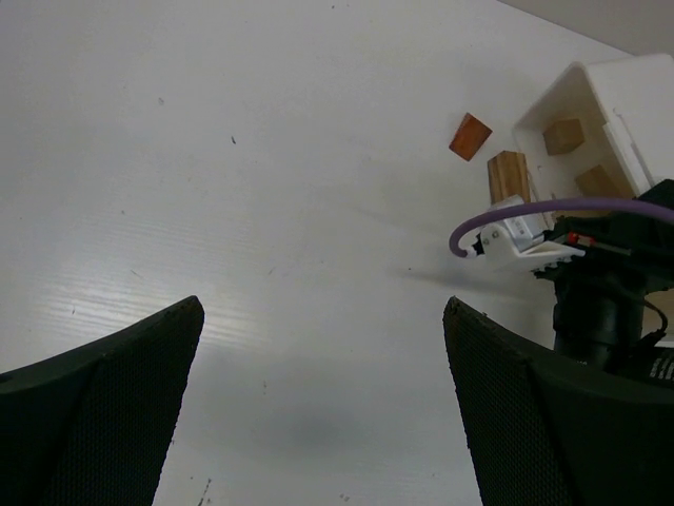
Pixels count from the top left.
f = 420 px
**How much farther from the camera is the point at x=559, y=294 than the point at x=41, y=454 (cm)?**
Approximately 25.8 cm.

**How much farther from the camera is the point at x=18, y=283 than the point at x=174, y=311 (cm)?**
Approximately 20.1 cm.

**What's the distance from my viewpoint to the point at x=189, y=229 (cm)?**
Approximately 37.5 cm.

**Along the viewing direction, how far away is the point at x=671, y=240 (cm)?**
Approximately 31.0 cm.

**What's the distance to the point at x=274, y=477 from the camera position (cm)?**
Approximately 34.9 cm.

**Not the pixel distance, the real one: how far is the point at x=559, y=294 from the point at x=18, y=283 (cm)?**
Approximately 43.4 cm.

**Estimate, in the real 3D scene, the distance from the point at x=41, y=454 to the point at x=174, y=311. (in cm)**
Approximately 6.0 cm.

